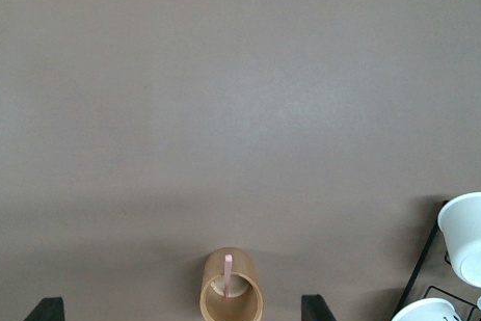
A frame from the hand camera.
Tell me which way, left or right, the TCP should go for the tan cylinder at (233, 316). right
